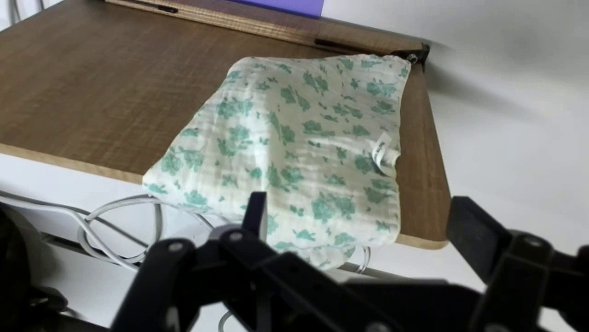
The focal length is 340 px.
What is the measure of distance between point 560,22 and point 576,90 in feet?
0.27

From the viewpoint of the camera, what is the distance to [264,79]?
25.3 cm

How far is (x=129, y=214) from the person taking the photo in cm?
52.0

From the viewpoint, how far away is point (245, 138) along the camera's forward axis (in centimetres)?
21.9

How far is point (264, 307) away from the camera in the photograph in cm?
9.7

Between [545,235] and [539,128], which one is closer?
[539,128]

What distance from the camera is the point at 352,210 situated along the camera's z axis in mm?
204

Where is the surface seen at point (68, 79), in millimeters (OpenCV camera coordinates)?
(-181, -70, 268)

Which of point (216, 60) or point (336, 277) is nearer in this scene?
point (216, 60)

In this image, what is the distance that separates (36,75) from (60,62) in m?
0.02

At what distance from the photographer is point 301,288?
84 mm

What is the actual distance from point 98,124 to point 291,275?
0.693 ft

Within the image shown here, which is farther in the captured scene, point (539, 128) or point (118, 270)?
point (118, 270)

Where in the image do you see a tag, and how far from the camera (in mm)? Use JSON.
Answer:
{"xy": [380, 146], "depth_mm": 237}

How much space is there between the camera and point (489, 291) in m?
0.08

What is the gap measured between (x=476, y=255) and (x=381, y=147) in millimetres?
113

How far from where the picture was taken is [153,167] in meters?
0.21

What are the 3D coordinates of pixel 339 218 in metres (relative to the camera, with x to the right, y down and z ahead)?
(0.026, 0.030, 0.202)
